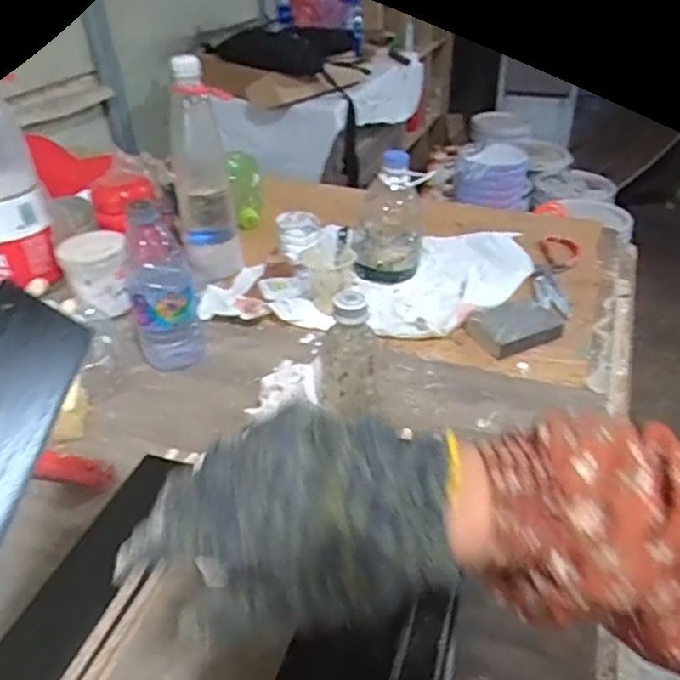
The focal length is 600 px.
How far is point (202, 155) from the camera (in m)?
0.776
